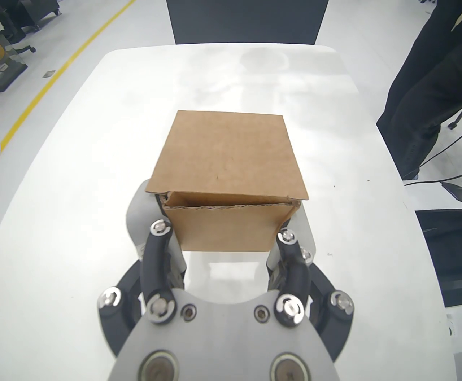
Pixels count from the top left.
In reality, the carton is 3.2 inches wide.
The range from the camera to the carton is 3.9 inches.
